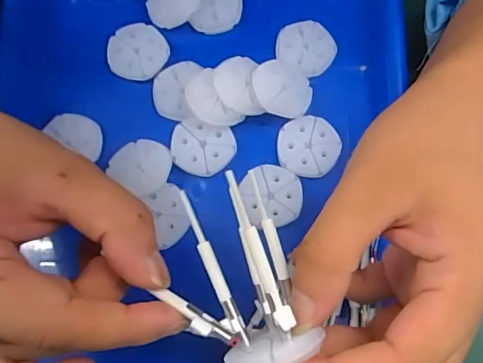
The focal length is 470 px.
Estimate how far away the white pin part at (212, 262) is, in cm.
18.4
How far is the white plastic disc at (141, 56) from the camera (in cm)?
29.7
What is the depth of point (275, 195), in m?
0.276
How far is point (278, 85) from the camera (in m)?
0.284
